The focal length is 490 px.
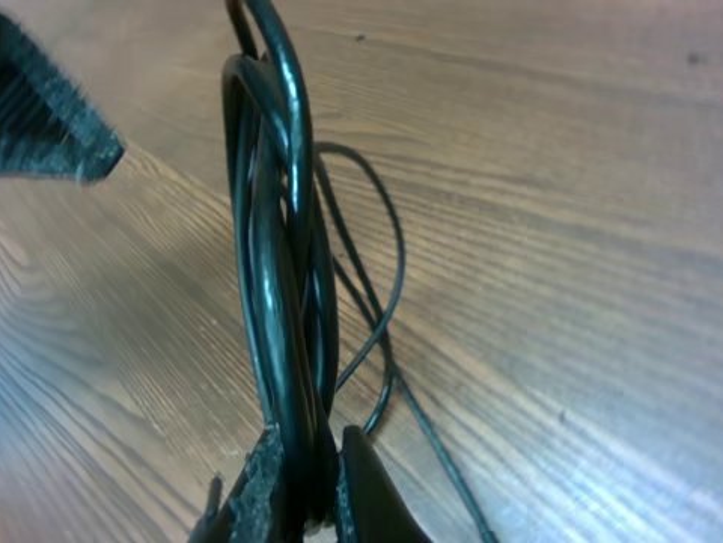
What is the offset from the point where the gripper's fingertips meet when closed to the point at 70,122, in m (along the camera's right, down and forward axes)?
(-0.093, -0.085, 0.064)

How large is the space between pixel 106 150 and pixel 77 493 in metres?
0.264

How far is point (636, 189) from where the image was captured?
0.296 m

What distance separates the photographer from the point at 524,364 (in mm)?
265

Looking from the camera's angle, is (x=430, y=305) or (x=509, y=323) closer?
(x=509, y=323)

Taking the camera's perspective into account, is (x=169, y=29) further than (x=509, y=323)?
Yes

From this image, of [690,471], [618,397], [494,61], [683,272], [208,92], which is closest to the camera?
[690,471]

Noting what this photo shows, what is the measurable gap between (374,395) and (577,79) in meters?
0.266

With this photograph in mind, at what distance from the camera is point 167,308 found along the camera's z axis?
1.222ft

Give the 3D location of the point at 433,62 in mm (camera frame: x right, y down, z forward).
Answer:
(61, -178, 420)

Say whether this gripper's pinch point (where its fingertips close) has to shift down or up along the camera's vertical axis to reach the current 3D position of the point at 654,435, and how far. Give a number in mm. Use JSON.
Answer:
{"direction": "down", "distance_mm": 40}

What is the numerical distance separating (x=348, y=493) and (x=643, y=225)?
10.80 inches

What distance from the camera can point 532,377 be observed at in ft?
0.851

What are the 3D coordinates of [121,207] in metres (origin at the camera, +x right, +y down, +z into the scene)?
(-0.237, -0.063, 0.466)

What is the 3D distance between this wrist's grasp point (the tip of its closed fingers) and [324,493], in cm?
1.9

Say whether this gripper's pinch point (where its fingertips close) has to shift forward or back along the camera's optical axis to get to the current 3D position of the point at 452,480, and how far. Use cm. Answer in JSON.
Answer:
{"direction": "forward", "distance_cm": 15.1}

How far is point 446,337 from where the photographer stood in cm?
28.6

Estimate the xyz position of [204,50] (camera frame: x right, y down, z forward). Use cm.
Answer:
(-19.2, -26.9, 57.9)

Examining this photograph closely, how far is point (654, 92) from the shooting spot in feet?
1.076

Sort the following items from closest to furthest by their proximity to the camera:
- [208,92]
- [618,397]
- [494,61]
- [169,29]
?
1. [618,397]
2. [494,61]
3. [208,92]
4. [169,29]

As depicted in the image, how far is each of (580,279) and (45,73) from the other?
26.9 cm

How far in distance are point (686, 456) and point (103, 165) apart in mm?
264

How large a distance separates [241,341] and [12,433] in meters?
0.204

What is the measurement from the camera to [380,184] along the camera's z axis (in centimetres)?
36.5

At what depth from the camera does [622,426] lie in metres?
0.235

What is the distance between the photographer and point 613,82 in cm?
34.4

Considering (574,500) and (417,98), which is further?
(417,98)
